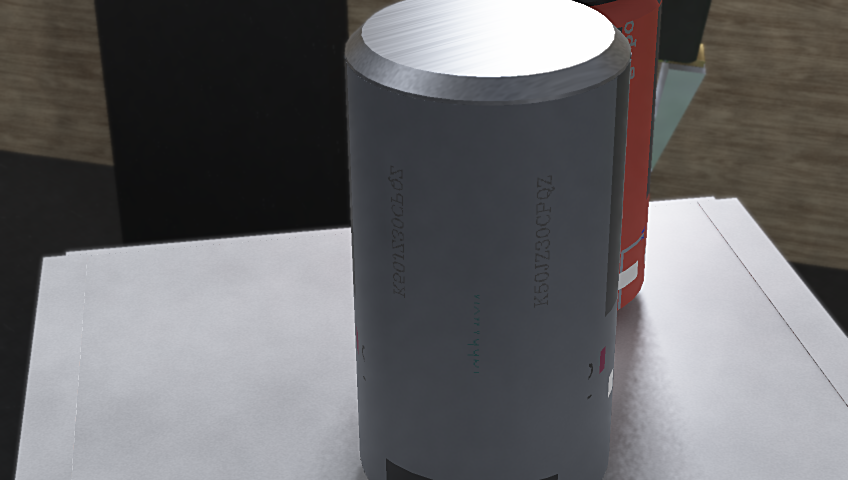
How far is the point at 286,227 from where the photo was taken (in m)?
2.594

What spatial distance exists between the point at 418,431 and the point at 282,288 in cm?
13.5

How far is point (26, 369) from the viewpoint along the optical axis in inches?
110.84

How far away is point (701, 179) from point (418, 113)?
2871 mm

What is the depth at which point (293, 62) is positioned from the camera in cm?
241.4

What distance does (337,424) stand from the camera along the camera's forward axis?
418mm

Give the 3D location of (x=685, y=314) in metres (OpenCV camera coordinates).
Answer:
(0.082, 0.023, 0.469)

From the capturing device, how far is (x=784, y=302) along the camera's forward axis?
0.474 m

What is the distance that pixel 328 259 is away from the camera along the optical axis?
504 mm

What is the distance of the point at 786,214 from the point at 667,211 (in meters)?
2.659

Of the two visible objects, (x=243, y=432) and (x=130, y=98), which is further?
(x=130, y=98)

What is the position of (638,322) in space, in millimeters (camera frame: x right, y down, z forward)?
(67, 26, 465)

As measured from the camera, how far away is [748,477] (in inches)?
15.53

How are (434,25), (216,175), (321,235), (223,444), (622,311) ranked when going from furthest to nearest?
(216,175) → (321,235) → (622,311) → (223,444) → (434,25)

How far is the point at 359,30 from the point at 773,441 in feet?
0.535

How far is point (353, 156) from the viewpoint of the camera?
13.70 inches

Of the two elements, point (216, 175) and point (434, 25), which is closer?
point (434, 25)
